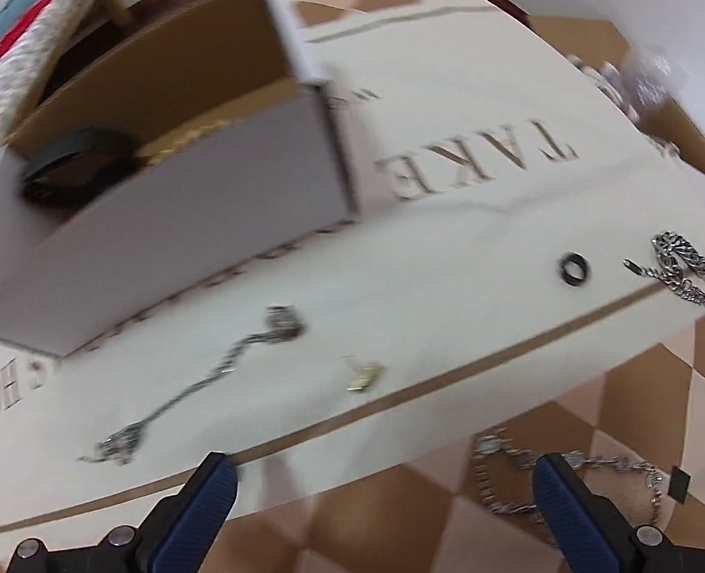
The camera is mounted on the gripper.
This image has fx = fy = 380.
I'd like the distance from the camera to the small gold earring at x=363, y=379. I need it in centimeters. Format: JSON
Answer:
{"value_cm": 13.5}
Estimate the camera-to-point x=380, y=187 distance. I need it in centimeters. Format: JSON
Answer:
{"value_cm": 16.3}
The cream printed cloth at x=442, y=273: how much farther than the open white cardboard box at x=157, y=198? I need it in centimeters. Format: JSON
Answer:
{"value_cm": 3.8}
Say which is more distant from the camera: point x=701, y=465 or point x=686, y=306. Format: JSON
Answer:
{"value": "point x=686, y=306"}
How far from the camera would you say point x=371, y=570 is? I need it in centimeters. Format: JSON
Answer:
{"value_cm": 10.9}
